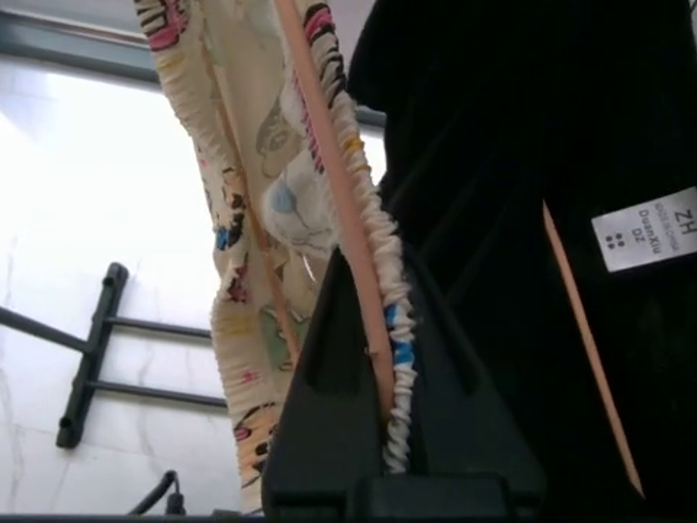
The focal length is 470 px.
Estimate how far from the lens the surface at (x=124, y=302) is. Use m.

1.014

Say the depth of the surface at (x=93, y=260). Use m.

1.031

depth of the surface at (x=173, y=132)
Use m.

1.147

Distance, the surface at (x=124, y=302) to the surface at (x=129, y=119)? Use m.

0.468

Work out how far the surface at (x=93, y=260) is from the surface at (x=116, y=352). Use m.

0.213

